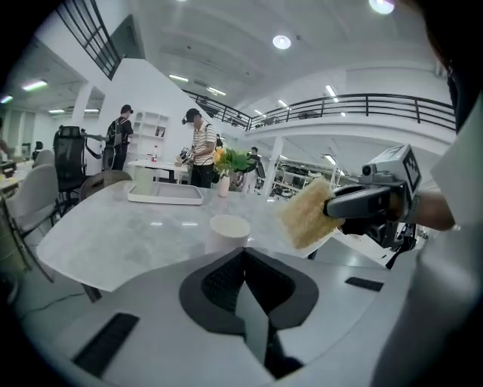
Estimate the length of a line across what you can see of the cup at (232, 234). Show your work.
Real span: about 7.4 cm
Edge pixels: (208, 234), (248, 234)
Span in pixels = 248 - 208 = 40 px
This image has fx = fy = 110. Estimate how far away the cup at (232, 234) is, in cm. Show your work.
Depth = focal length * real span / span in pixels = 110 * 7.4 / 40 = 20.4 cm
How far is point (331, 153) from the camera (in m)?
3.505
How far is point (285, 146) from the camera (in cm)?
401.2
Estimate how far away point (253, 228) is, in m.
0.411
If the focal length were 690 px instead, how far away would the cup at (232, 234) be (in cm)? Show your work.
Depth = focal length * real span / span in pixels = 690 * 7.4 / 40 = 127.7 cm
